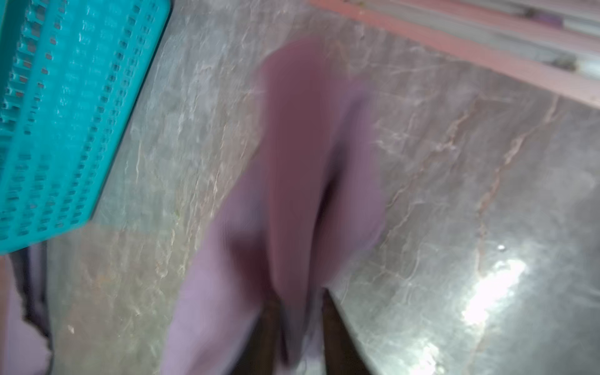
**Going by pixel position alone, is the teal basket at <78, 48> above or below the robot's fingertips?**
above

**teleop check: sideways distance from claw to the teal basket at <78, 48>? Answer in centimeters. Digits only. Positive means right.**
-17.7

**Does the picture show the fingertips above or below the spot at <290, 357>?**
above

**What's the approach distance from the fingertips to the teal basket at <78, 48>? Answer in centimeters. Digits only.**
14.1

